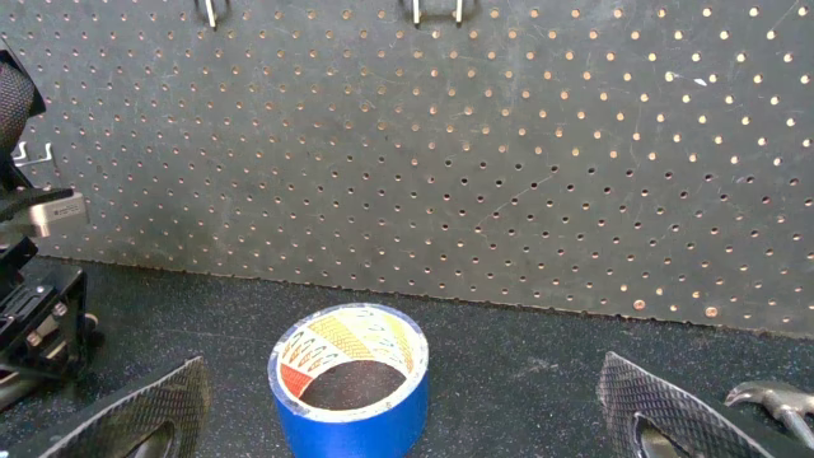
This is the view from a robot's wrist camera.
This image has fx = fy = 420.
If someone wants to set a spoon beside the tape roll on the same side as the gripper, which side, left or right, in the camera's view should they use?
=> Right.
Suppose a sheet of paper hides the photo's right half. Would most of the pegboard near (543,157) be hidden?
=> Yes.
